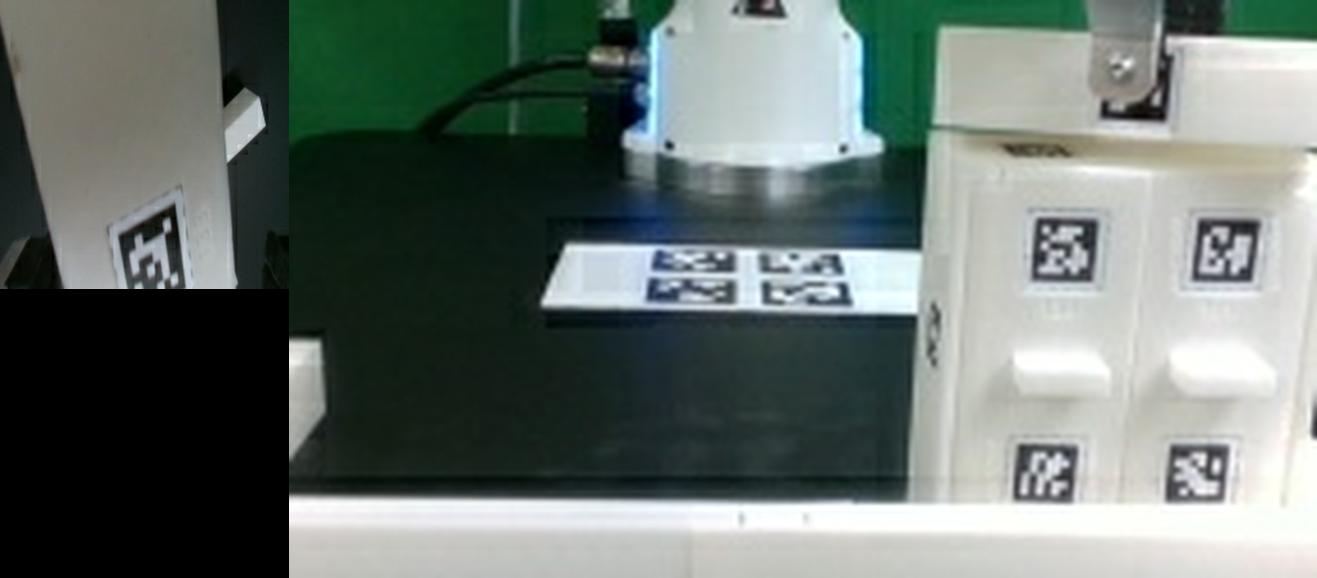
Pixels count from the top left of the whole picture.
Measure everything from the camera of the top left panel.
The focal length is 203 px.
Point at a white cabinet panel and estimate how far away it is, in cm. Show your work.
Pixel: (116, 129)
Endpoints: (30, 150), (224, 136)
Apparent size = √((224 - 30)² + (150 - 136)²) = 195 px
Physical size ≈ 5.9 cm
Depth = focal length · physical size / apparent size = 203 · 5.9 / 195 = 6.1 cm
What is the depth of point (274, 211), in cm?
27.5
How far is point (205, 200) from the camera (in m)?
0.069
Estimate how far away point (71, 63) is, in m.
0.055
